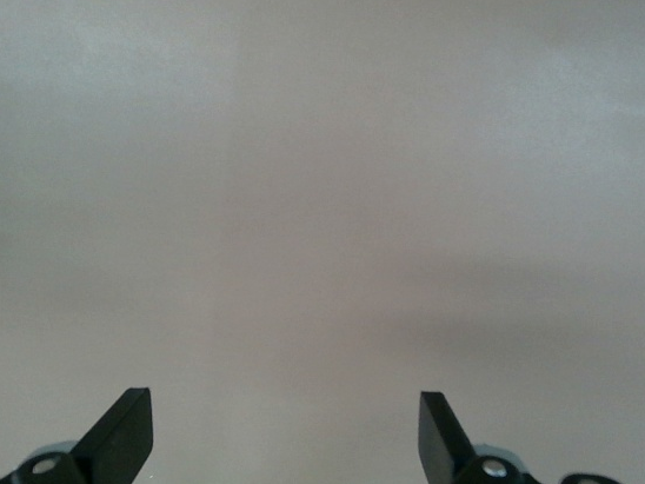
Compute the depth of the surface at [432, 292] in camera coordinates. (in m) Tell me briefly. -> Looking through the camera, the surface at [432, 292] is about 0.572 metres away.
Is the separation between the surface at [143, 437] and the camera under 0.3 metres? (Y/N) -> Y
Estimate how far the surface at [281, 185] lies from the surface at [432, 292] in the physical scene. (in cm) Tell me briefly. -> The surface at [432, 292] and the surface at [281, 185] sit about 22.9 centimetres from each other.
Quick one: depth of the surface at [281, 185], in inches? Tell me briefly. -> From where the picture was taken, the surface at [281, 185] is about 21.4 inches away.
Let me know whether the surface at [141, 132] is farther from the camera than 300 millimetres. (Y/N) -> Y
